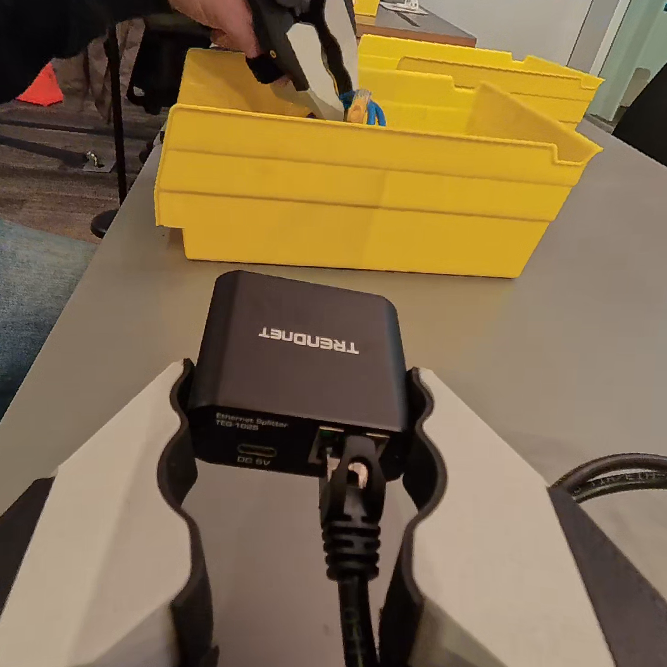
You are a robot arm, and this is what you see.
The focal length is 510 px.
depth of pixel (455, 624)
That's 0.063 metres.

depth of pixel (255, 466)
That's 0.119 metres.

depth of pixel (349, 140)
That's 0.345 metres.

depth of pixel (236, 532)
That's 0.197 metres.

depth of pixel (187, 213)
That's 0.350 metres.

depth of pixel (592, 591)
That's 0.070 metres.

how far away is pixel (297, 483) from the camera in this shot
0.224 metres.

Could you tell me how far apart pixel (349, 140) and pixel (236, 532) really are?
About 0.252 metres, straight-line.

